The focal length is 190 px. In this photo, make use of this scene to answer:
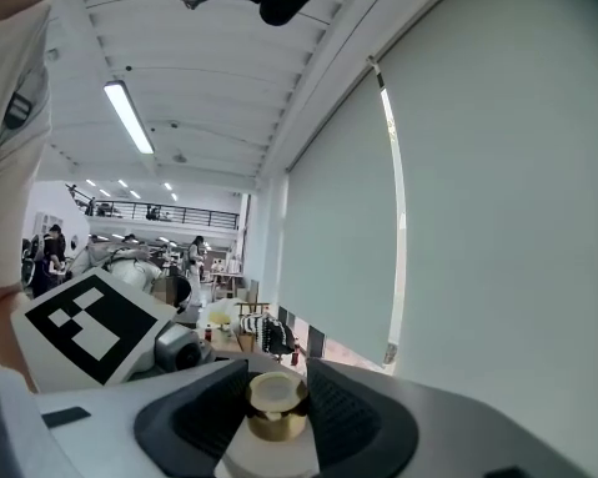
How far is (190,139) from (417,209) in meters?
2.995

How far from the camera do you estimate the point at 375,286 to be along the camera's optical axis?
0.918 metres

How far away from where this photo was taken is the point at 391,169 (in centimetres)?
93.4

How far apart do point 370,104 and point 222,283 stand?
3709mm

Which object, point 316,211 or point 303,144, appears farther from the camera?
point 303,144

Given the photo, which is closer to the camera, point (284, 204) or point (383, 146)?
point (383, 146)

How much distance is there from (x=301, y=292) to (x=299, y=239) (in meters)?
0.571

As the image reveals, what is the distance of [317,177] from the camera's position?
1.783 m

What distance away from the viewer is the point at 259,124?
7.426ft

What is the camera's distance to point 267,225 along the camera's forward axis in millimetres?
2599

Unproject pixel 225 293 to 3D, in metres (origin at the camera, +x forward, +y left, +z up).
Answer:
(3.605, 1.527, -1.124)

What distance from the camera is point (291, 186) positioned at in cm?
251.8

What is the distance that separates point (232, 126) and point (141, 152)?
1335mm

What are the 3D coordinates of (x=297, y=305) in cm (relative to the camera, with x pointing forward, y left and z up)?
(177.5, 0.5, -64.7)

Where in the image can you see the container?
[272,451]

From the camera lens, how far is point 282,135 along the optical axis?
7.107ft

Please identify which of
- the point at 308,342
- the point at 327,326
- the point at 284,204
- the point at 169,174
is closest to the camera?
the point at 327,326

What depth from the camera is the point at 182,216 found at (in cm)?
429.3
